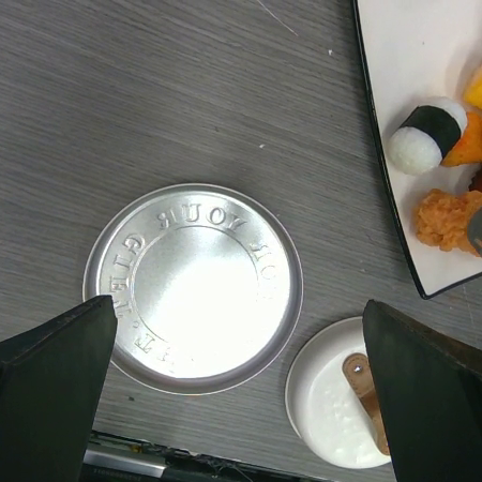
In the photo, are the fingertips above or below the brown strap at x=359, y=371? above
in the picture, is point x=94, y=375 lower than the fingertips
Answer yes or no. yes
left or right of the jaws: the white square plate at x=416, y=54 right
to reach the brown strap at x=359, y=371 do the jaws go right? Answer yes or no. yes
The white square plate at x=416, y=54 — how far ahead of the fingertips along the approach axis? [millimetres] 183
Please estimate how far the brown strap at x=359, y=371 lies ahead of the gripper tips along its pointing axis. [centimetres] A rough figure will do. 4
